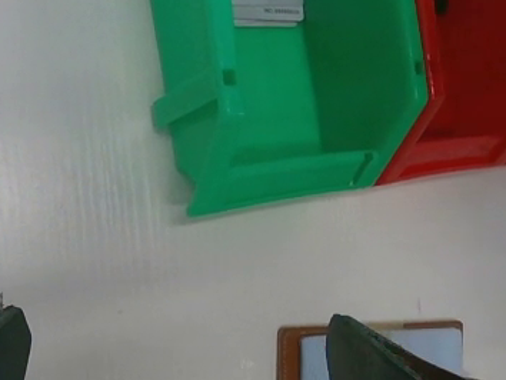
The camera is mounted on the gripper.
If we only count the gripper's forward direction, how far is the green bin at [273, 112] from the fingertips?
19.6 centimeters
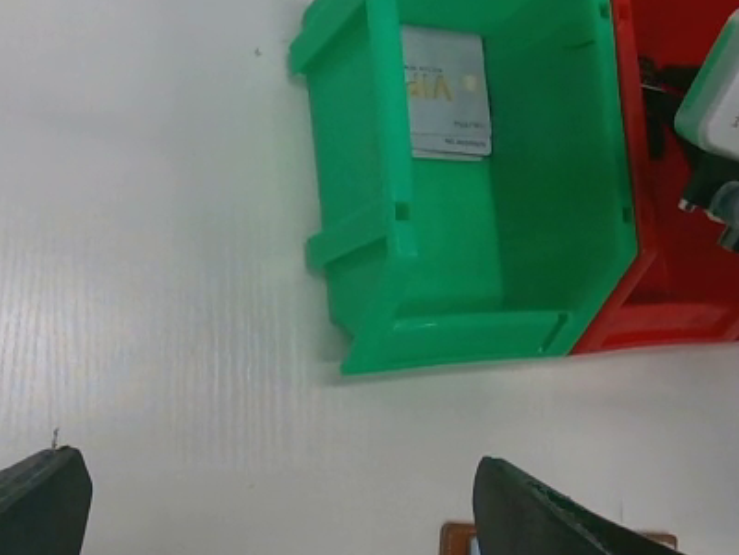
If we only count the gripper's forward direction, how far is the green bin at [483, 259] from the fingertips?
19.9 centimeters
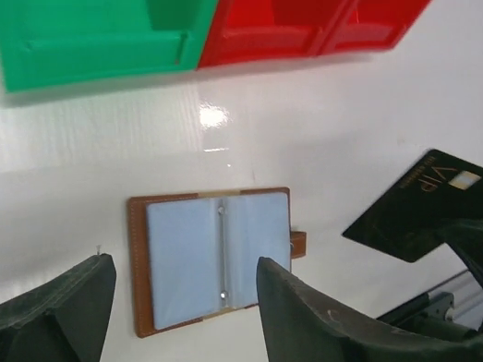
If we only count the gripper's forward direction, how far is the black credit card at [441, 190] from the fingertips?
5.8 centimeters
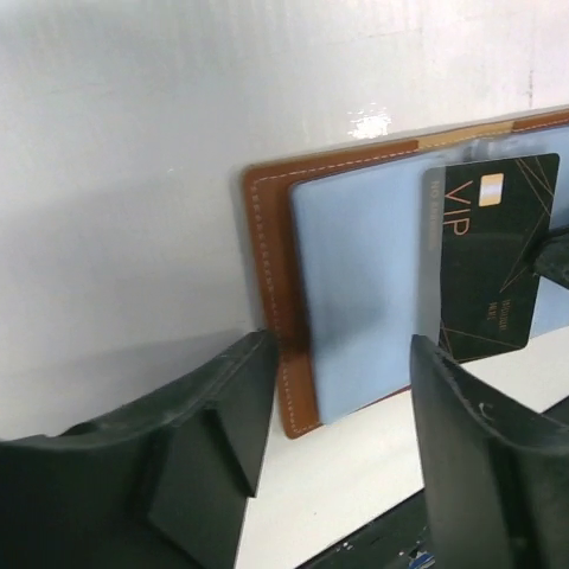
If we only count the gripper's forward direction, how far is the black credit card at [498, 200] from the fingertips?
4.5 centimeters
